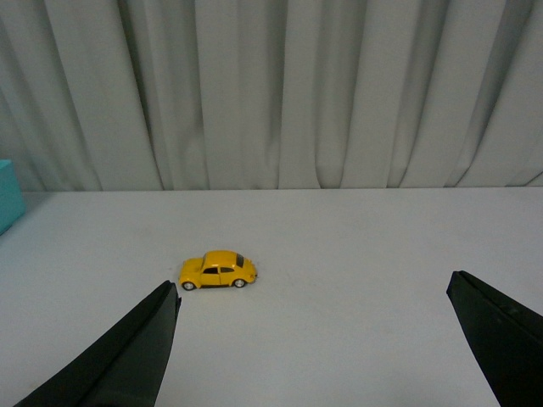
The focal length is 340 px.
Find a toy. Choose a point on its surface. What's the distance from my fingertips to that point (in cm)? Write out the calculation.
Where the fingertips would meet: at (298, 283), depth ~ 10.0 cm
Toy: at (223, 267), depth ~ 43.4 cm
Forward = object depth - fingertip depth = 43.4 - 10.0 = 33.4 cm
Right of the fingertips ~ -7.0 cm
Down from the fingertips ~ 5.4 cm
Total distance = sqrt(forward**2 + right**2 + down**2) = sqrt(33.4**2 + (-7.0)**2 + 5.4**2) = 34.6 cm
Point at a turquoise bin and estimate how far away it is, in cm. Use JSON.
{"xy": [12, 203], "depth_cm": 58.4}
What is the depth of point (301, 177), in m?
0.65
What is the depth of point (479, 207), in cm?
64.5
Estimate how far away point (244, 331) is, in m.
0.40
